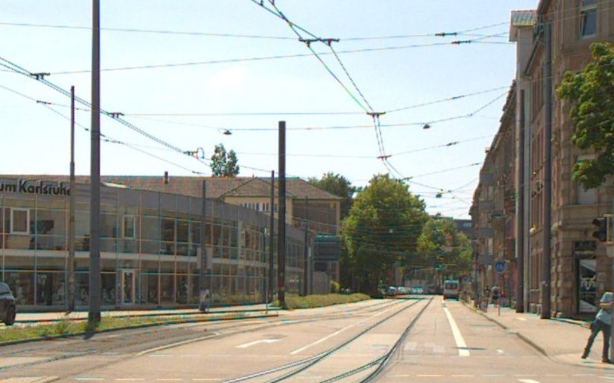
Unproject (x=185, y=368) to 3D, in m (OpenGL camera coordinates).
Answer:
(-2.29, -3.18, -24.16)

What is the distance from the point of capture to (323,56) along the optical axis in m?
26.0

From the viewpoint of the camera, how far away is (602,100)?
51.4 metres

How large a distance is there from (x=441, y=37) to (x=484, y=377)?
19.1 feet

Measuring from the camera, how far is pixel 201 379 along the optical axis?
69.7ft

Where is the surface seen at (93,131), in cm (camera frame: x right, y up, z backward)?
(-704, 190, -4234)

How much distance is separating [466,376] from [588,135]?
2690 cm

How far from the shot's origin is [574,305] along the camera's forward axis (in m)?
59.2

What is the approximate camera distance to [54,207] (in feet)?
251

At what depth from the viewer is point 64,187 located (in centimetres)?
7530

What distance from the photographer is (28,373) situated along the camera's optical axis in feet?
69.5

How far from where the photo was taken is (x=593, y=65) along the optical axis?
4906 cm

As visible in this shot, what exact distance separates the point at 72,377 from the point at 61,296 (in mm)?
56317

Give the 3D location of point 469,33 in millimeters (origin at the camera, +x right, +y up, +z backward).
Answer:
(2790, 2601, -22935)

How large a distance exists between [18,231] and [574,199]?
1351 inches

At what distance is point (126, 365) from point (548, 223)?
149 ft

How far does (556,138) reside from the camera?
2424 inches
